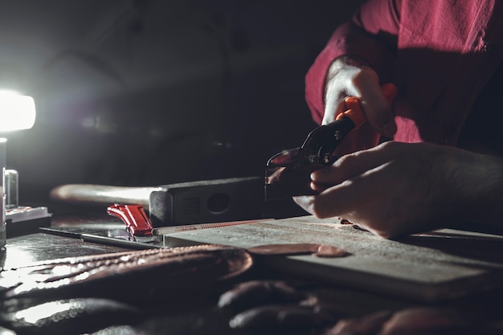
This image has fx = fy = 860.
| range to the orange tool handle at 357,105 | 3 ft |
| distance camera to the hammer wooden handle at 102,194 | 4 ft |
